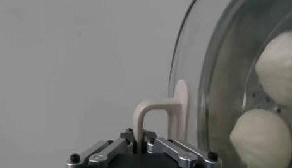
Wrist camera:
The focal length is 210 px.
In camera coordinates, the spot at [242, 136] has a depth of 26.7 cm.
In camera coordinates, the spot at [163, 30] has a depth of 49.6 cm.
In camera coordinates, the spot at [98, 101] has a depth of 49.0 cm.
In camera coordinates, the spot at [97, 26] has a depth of 48.2 cm.
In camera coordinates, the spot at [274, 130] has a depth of 24.8 cm.
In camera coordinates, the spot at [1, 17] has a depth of 46.4 cm.
